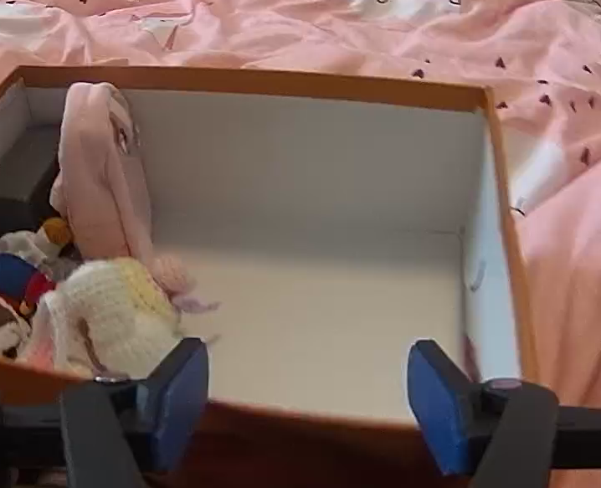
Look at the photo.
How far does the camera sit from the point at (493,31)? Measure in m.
0.675 m

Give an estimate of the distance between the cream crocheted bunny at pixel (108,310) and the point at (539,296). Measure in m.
0.252 m

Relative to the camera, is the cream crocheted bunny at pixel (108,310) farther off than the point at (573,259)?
No

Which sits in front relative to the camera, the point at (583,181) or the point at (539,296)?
The point at (539,296)

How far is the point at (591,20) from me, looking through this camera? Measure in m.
0.689 m

